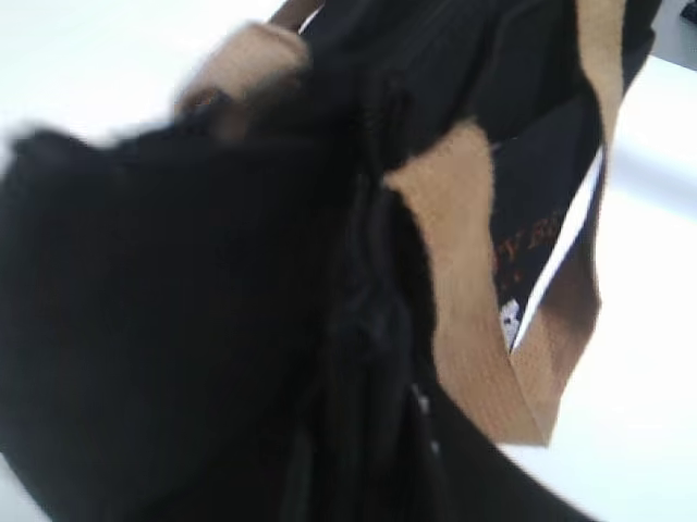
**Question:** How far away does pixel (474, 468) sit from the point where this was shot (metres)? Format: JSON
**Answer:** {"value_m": 0.07}

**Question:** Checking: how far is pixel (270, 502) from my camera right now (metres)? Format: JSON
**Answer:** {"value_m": 0.06}

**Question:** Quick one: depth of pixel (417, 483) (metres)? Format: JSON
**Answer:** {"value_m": 0.07}

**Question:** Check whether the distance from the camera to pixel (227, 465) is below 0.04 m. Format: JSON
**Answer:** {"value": false}

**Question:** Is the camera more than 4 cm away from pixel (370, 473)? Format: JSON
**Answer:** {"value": true}

